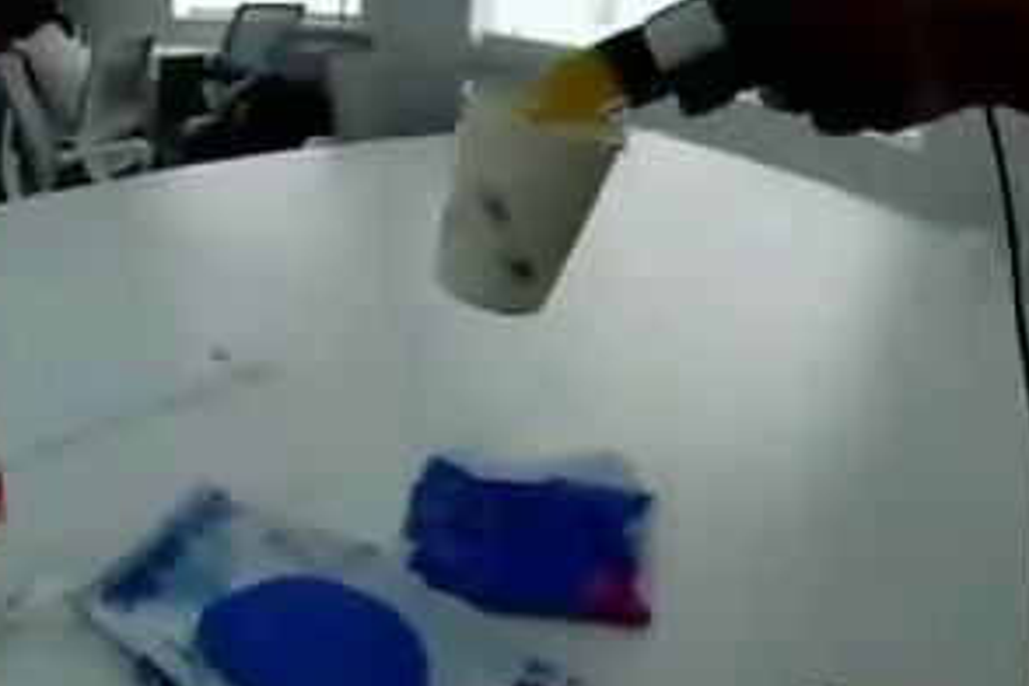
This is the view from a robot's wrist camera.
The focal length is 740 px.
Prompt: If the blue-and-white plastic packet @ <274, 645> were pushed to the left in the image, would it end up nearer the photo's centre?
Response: No

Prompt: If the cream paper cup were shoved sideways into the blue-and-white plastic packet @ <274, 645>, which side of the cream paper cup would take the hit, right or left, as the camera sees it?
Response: Left

